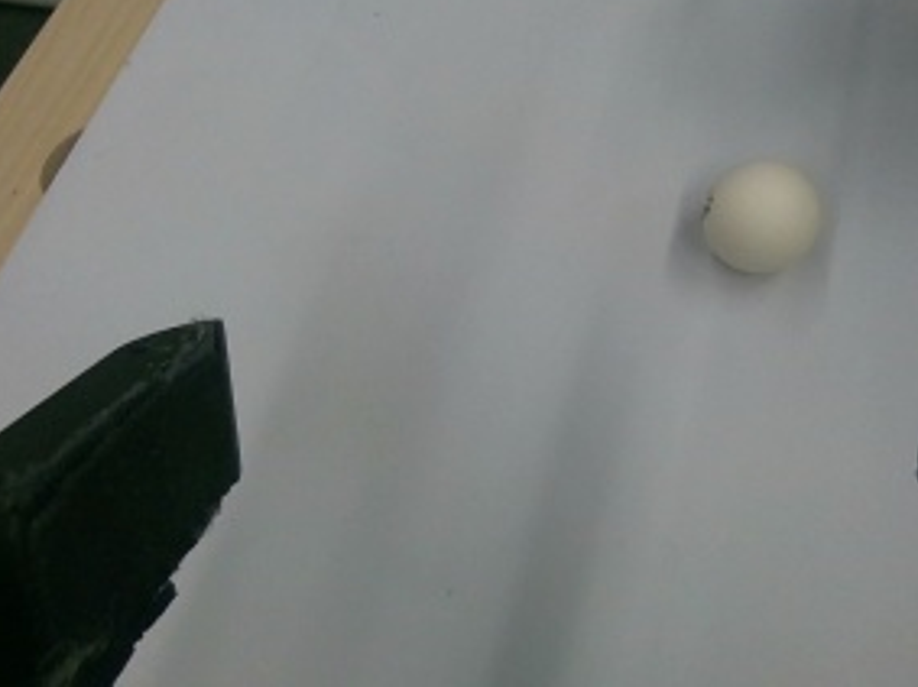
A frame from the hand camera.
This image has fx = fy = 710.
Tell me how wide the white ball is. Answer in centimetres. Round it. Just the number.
4
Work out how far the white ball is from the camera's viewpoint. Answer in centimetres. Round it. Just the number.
24
